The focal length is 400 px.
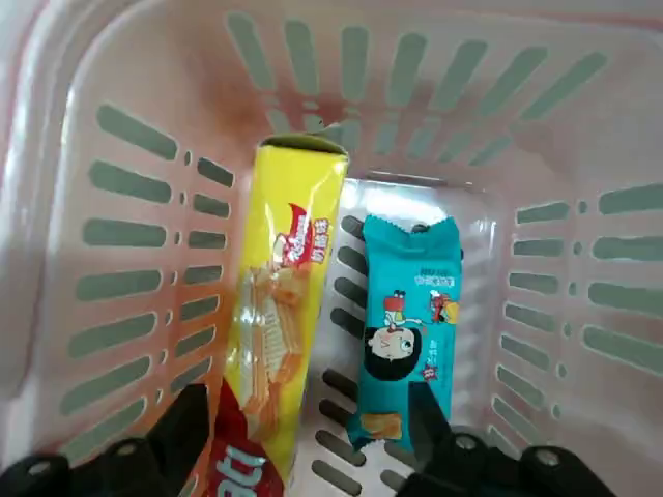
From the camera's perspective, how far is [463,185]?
0.750 ft

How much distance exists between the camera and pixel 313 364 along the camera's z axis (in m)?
0.237

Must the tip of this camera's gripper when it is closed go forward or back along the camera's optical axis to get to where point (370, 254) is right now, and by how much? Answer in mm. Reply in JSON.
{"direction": "forward", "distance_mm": 50}

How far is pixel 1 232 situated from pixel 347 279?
16.9 centimetres

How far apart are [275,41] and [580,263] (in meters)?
0.139

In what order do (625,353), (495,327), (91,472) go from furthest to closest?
(495,327) → (625,353) → (91,472)

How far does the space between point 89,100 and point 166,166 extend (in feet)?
0.149

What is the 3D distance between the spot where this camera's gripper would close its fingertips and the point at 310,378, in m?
0.084

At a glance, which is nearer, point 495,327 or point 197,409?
point 197,409

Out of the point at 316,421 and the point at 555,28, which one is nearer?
the point at 555,28

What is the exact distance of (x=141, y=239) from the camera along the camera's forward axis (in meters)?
0.140

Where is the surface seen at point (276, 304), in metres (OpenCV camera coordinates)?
(-0.020, 0.019, 0.141)

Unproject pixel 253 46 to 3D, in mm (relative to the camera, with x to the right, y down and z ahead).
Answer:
(-25, -63, 123)

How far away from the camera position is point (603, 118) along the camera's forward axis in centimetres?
13.1

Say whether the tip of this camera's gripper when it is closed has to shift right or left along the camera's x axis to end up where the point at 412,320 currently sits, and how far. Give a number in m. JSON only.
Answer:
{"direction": "right", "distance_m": 0.048}

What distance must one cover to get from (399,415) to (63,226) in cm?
16.5

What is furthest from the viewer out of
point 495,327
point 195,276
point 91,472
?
point 495,327

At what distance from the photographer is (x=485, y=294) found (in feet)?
0.757

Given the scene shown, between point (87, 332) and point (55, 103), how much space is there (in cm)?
6.5

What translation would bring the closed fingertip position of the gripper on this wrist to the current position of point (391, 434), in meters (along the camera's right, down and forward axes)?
(0.037, 0.036, 0.042)

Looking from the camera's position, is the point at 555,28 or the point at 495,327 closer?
the point at 555,28

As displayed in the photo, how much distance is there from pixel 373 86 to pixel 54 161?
0.099 metres

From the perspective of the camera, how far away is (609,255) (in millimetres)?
143

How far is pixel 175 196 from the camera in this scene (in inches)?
6.30

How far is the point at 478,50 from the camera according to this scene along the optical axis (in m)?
0.111

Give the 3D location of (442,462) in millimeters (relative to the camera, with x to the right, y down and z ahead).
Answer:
(25, 49, 92)

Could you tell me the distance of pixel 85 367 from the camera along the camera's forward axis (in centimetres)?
12.0
